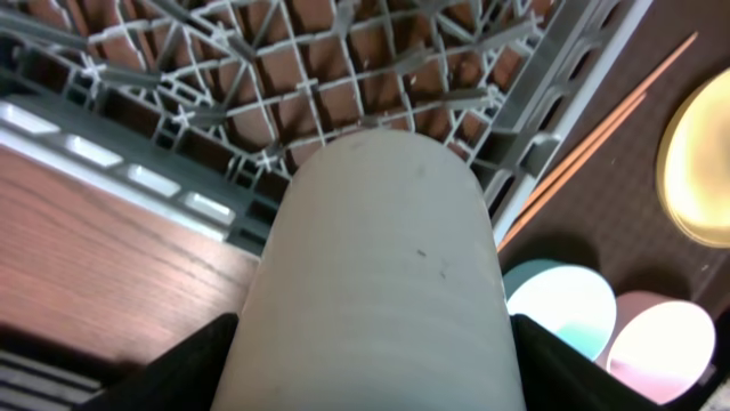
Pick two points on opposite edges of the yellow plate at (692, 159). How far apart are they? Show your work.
True size ~ 15.3 cm
Opposite edges: (693, 91), (693, 239)
Size in pixels = 239 - 91 = 148 px
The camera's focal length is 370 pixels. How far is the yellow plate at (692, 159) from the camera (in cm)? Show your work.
Depth = focal length * true size / size in pixels = 370 * 15.3 / 148 = 38.2 cm
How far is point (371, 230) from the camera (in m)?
0.081
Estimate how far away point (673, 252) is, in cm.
39.9
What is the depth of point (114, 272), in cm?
32.4
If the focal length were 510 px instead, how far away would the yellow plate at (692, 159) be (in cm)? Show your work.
Depth = focal length * true size / size in pixels = 510 * 15.3 / 148 = 52.7 cm
